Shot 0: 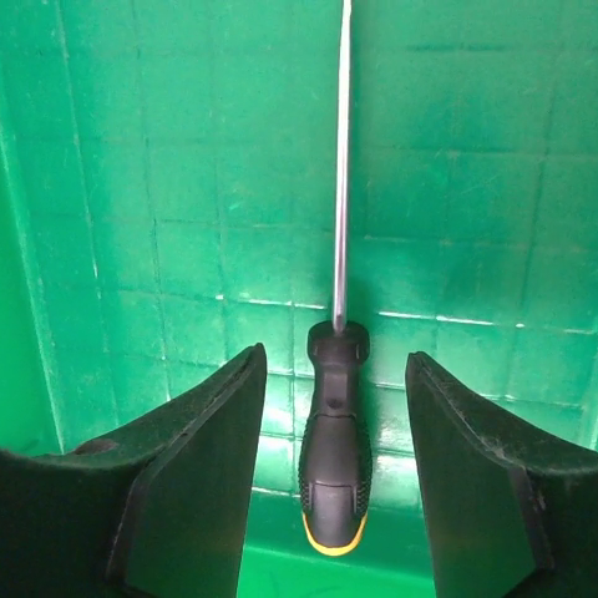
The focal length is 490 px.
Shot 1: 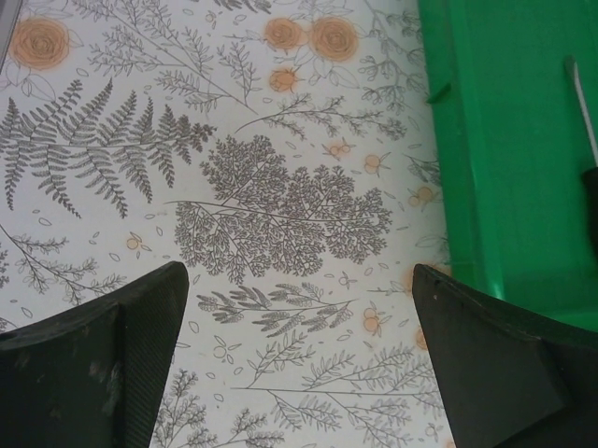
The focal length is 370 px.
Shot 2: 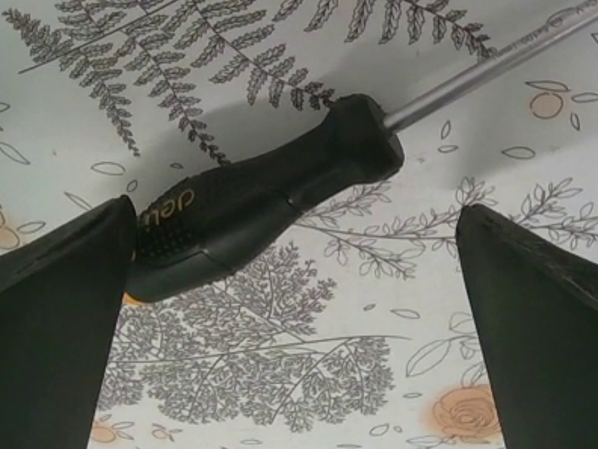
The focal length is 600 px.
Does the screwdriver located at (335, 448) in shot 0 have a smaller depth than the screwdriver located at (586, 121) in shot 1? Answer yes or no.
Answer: Yes
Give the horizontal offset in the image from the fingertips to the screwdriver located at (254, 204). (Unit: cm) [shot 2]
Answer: 0.9 centimetres to the left
